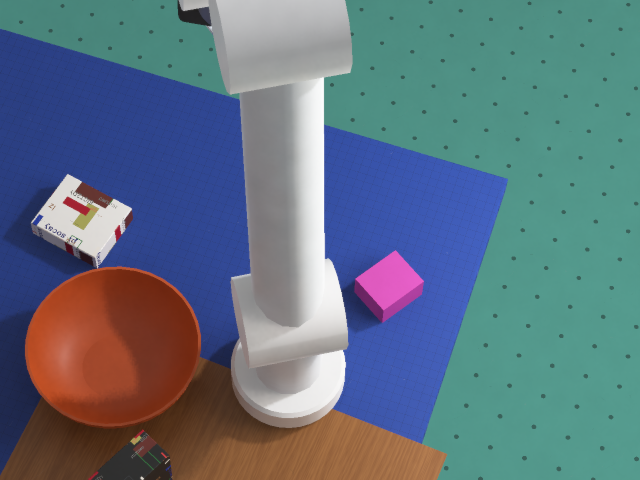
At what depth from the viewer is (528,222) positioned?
10.371ft

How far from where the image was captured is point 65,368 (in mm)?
2032

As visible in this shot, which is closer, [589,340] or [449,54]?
[589,340]

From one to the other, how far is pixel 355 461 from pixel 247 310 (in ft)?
0.80

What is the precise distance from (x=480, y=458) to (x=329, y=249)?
94.0 cm

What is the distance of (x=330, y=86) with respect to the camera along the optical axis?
3.28 m

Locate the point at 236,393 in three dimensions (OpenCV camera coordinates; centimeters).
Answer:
(-8.8, 16.3, 201.6)

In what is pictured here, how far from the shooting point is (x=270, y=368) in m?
1.95

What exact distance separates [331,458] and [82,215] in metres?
0.39

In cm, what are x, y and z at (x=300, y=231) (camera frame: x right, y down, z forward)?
(-1.8, -0.8, 172.9)

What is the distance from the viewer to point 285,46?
1504 millimetres

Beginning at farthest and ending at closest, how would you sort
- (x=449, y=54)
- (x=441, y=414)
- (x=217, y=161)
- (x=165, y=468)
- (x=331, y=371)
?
(x=449, y=54) > (x=441, y=414) > (x=217, y=161) > (x=331, y=371) > (x=165, y=468)

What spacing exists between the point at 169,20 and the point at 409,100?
44.7cm

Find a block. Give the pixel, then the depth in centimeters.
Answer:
[388,286], 206.1 centimeters

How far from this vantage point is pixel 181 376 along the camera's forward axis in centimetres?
201.3

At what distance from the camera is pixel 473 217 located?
2139mm

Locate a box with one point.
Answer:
(82, 221)

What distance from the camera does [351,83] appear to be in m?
3.28

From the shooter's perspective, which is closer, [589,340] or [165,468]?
[165,468]
